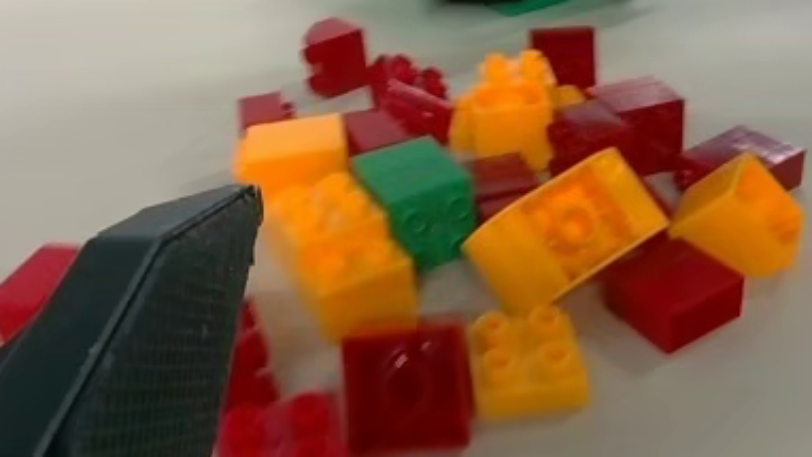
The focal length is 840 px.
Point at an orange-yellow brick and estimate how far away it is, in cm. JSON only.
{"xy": [736, 215], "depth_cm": 25.7}
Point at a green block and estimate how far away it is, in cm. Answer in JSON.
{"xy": [421, 185], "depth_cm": 27.6}
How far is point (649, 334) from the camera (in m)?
0.254
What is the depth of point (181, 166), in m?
0.386
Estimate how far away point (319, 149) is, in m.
0.313
